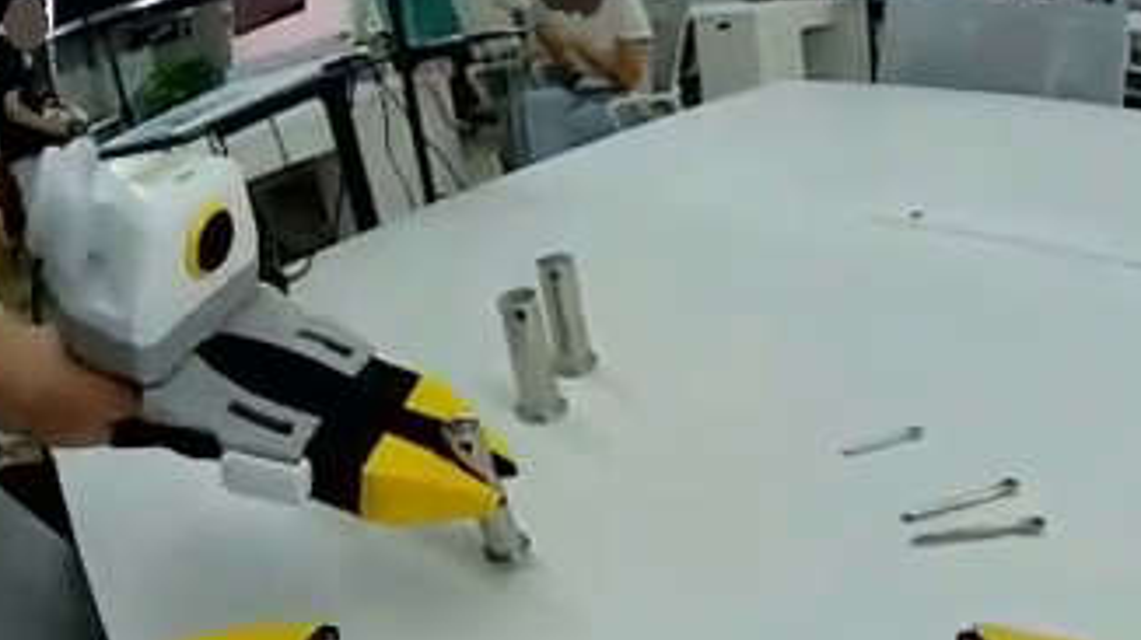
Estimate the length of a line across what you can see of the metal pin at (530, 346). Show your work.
Actual size ≈ 6.8 cm
Edge pixels: (521, 287), (543, 422)
Size in pixels = √((543 - 521)² + (422 - 287)²) = 137 px
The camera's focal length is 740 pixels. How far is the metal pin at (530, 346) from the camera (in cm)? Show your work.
Depth = focal length × actual size / size in pixels = 740 × 6.8 / 137 = 36.7 cm
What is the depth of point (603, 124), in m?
2.31
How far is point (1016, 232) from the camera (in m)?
0.50
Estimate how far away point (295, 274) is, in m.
0.64
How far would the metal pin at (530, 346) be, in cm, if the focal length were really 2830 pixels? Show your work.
Depth = focal length × actual size / size in pixels = 2830 × 6.8 / 137 = 140.5 cm
